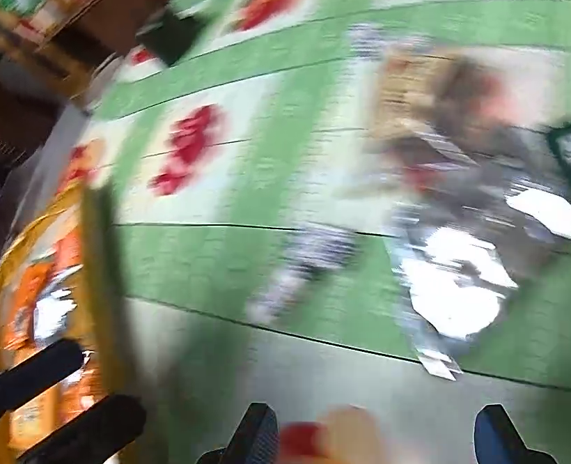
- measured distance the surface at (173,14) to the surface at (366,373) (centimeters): 41.7
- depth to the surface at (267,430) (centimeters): 10.3
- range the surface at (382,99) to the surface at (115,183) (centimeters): 29.4
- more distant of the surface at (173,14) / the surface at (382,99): surface at (173,14)
